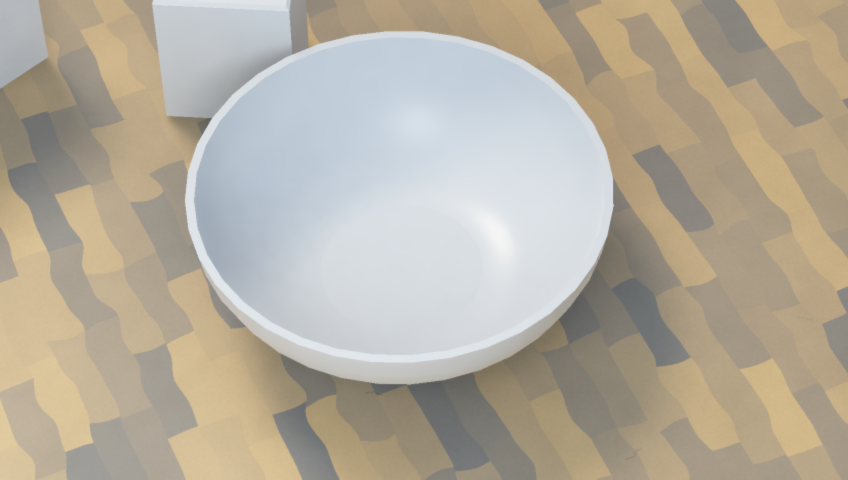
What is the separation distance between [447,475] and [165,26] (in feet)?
0.63

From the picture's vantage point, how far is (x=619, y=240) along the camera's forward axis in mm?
1004

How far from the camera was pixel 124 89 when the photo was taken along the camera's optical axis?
1.05m

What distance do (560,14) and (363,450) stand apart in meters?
0.21

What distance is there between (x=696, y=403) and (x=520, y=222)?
0.09 m

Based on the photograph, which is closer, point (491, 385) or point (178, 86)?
point (491, 385)

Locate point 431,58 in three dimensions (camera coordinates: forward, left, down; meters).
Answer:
(1.006, -0.003, -0.064)

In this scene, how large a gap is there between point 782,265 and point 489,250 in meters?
0.10

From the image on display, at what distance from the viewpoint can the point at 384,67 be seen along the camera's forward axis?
1009 mm

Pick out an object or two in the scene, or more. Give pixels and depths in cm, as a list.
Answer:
- block (221, 47): 100.9 cm

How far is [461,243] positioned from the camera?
3.276ft

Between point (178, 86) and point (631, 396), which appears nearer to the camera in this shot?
point (631, 396)

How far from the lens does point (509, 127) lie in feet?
3.30

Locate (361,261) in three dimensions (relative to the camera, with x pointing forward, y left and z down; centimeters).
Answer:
(99.4, 2.2, 0.8)

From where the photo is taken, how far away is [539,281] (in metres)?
0.98

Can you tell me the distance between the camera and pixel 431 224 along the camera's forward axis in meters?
1.00

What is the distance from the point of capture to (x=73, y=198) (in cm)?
101.9
